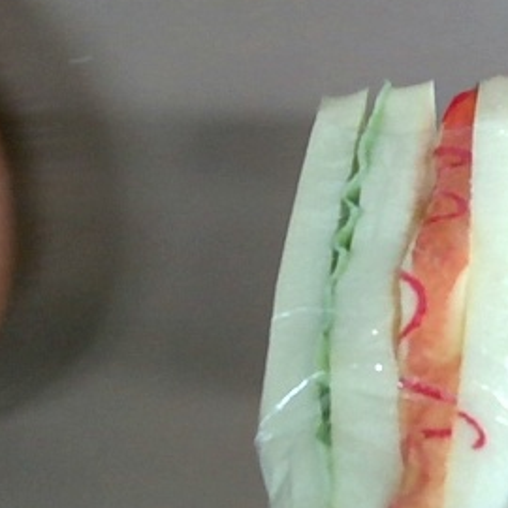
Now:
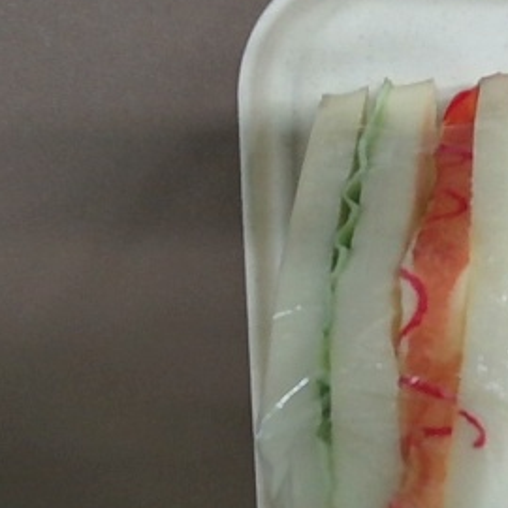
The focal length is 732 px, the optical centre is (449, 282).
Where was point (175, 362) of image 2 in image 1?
hidden
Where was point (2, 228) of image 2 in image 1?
hidden
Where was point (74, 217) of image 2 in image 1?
hidden
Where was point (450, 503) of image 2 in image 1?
moved
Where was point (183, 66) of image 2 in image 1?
hidden
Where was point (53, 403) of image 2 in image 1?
hidden
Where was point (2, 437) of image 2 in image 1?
hidden
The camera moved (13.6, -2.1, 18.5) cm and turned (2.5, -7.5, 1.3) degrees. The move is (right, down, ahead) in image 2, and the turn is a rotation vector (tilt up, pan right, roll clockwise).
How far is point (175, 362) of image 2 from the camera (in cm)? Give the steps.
In image 1: hidden, so can't triangulate
Depth ≈ 21.7 cm
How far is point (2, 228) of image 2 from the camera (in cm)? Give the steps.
In image 1: hidden, so can't triangulate
Depth ≈ 21.1 cm
